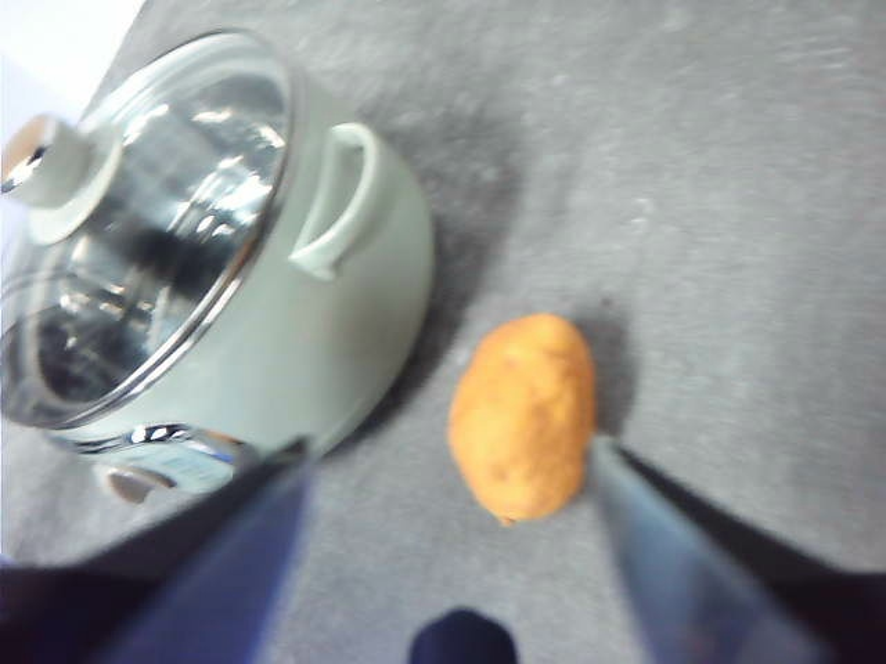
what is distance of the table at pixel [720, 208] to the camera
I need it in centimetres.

31.3 cm

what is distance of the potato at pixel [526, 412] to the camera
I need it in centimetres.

26.5 cm

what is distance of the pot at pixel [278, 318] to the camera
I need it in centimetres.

28.3 cm

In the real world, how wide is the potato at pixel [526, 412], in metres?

0.067 m

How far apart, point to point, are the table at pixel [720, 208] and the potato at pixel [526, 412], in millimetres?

148 mm

